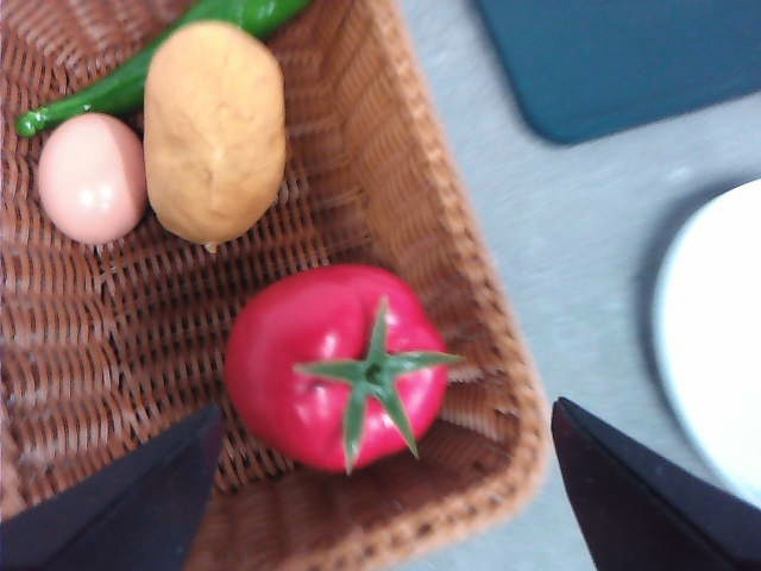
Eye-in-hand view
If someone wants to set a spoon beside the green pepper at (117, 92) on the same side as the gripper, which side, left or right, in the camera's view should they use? right
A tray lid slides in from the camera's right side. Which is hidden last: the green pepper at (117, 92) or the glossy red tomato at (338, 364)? the green pepper
